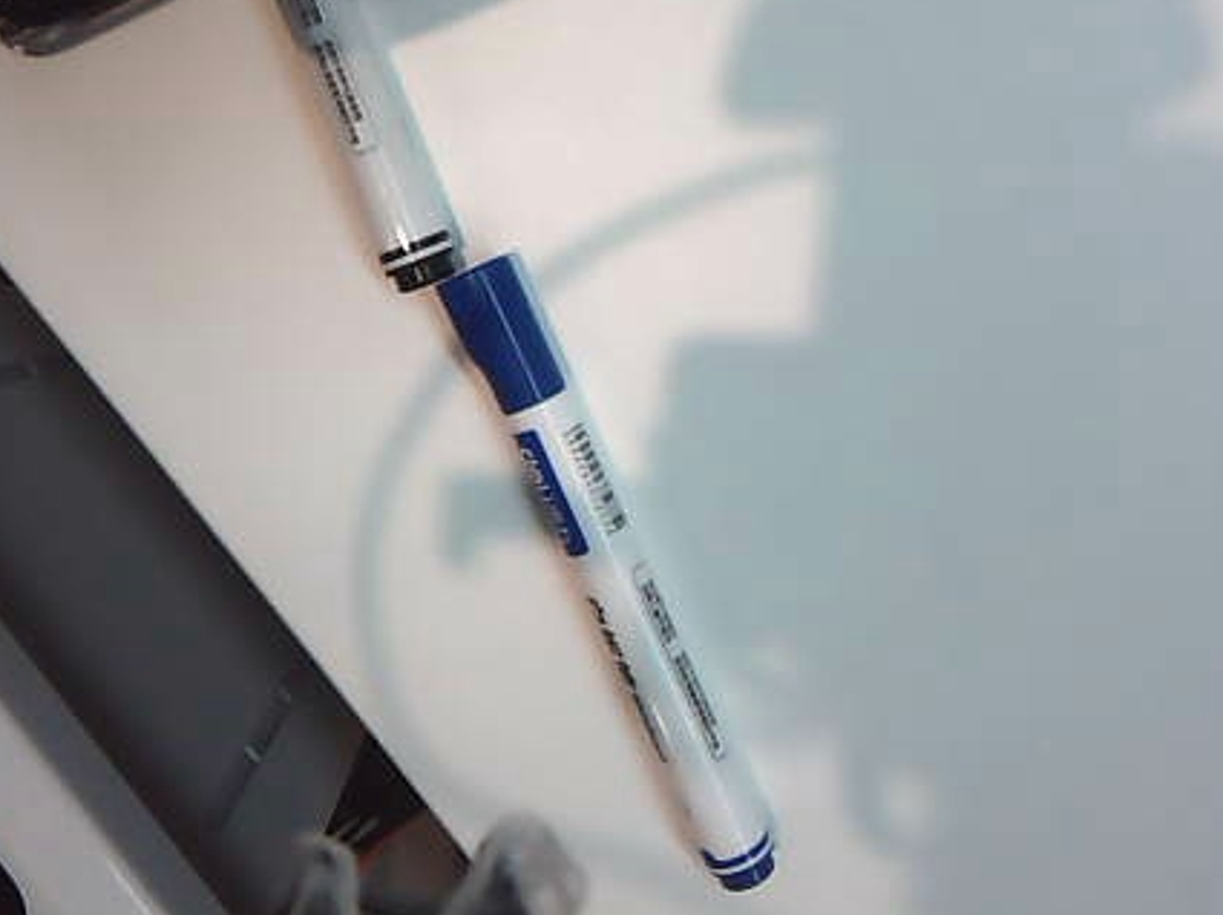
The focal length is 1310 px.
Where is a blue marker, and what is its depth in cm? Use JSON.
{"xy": [505, 332], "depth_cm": 26.7}
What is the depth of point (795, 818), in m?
0.291
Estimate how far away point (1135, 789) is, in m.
0.279
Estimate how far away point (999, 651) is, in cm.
27.8
